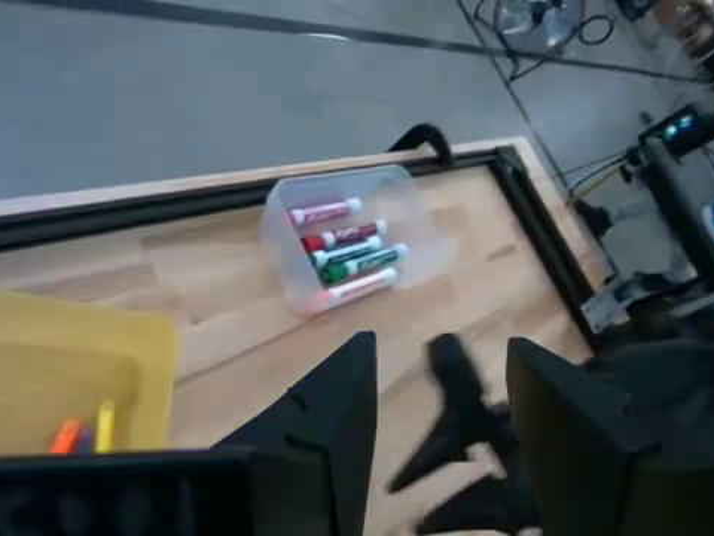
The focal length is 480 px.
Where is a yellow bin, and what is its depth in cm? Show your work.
Pixel: (31, 356)
Opposite edges: (51, 300), (51, 441)
Size in the image = 441 - 300 = 141 px
True size ≈ 9.9 cm
Depth = focal length × true size / size in the image = 480 × 9.9 / 141 = 33.7 cm
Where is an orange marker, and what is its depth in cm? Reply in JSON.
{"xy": [67, 436], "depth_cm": 32.1}
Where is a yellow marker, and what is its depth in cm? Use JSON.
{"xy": [107, 408], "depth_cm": 34.2}
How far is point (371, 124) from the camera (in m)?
2.057
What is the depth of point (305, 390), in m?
0.076
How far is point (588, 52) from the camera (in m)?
4.096
